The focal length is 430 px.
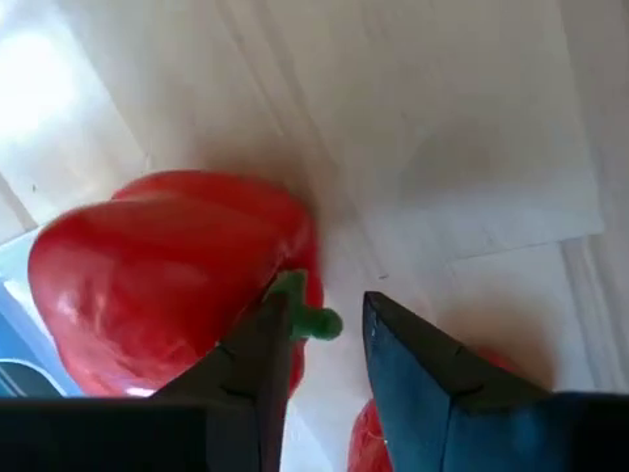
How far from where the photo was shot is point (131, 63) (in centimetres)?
14.2

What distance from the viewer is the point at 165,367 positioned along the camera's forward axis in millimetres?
98

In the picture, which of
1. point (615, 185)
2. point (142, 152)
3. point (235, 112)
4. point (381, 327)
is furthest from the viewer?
point (142, 152)

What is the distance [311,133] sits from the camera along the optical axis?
0.134 meters

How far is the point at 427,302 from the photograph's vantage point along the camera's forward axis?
15.2cm

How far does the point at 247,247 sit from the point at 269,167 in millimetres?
44

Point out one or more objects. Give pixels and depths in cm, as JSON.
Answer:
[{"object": "red bell pepper", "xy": [172, 295], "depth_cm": 9.8}, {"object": "green stem", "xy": [309, 319], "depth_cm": 11.0}]

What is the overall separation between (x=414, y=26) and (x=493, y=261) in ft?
0.240

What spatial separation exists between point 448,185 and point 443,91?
2.7 centimetres

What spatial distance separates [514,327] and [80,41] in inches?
7.03

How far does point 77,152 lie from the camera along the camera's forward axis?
172 millimetres

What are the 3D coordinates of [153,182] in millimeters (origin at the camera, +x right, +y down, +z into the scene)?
(-51, -17, 132)

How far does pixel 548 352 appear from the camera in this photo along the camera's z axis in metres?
0.146

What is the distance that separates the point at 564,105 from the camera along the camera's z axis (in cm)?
10.8

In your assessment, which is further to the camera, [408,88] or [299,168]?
[299,168]

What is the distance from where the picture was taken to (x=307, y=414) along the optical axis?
21.2 cm

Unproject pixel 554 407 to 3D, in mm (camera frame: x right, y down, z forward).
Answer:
(23, 16, 41)

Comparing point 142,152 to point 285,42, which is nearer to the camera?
point 285,42
